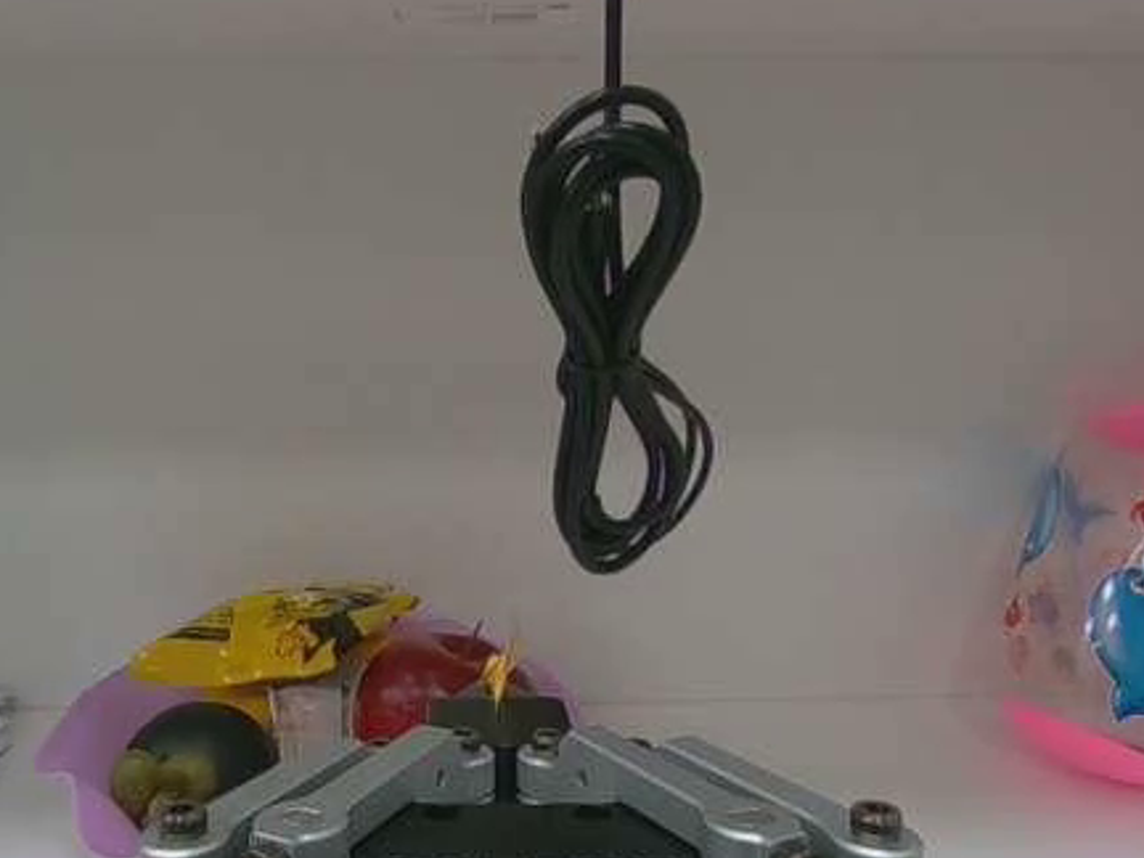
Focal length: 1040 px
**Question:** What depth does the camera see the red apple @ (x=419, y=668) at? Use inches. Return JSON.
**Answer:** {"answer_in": 16.5}

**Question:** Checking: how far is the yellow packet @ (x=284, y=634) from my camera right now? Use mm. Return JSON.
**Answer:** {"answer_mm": 433}

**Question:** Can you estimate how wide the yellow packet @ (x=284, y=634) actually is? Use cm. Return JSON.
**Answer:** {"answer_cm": 3.9}

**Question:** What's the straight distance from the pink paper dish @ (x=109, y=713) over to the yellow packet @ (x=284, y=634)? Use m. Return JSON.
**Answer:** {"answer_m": 0.082}

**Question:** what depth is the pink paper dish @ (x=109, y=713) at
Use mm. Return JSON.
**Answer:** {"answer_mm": 436}

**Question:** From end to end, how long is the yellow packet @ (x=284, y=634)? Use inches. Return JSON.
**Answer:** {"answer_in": 4.0}

